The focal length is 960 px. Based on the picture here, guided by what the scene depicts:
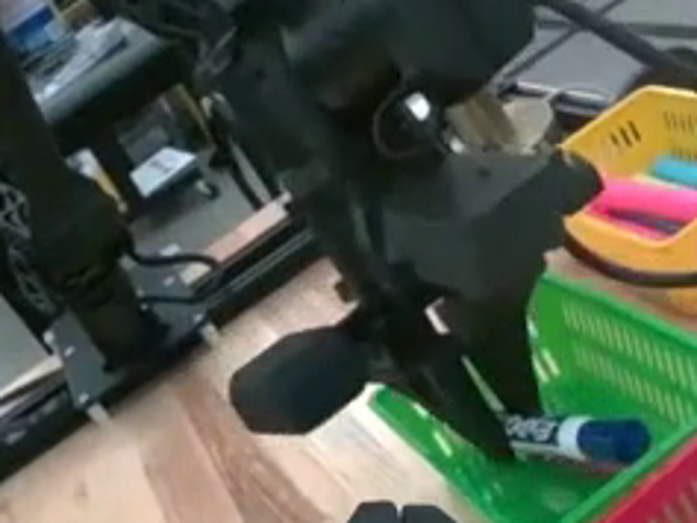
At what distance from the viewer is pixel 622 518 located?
1.067 ft

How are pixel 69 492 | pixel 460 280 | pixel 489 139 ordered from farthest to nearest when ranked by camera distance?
pixel 489 139, pixel 69 492, pixel 460 280

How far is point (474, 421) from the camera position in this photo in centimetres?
40.6

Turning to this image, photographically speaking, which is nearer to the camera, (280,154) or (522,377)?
(280,154)

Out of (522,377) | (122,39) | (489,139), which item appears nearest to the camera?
(522,377)

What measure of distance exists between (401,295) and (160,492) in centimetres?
28.2

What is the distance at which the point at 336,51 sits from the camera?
31.4cm

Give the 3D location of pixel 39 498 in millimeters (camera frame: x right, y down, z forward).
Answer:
(-220, 168, 656)

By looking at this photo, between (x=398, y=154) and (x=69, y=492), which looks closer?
(x=398, y=154)

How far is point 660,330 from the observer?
15.72 inches

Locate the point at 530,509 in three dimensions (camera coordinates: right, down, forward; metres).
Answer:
(0.081, 0.111, 0.419)

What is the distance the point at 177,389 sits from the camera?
690 mm

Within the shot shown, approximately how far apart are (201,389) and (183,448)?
6.4 centimetres

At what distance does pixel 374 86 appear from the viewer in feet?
1.069

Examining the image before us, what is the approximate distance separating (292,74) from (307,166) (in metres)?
0.041

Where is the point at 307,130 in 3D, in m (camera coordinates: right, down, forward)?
(-0.015, -0.046, 0.350)

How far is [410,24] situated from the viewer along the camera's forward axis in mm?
302

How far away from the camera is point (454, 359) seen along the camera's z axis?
400 mm

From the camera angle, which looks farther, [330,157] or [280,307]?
[280,307]

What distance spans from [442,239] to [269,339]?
1.200 feet

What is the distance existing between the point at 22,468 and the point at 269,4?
503mm

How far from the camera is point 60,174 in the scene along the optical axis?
66.4 centimetres
